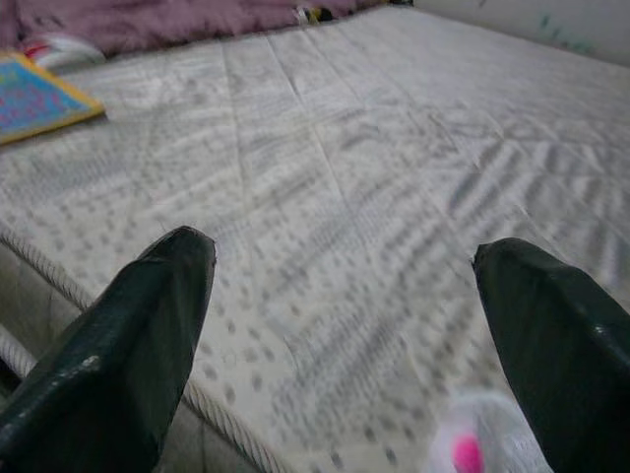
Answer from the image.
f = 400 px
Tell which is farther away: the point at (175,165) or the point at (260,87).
The point at (260,87).
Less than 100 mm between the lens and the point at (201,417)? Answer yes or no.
No.
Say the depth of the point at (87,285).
276 mm.
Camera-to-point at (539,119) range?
654 mm.
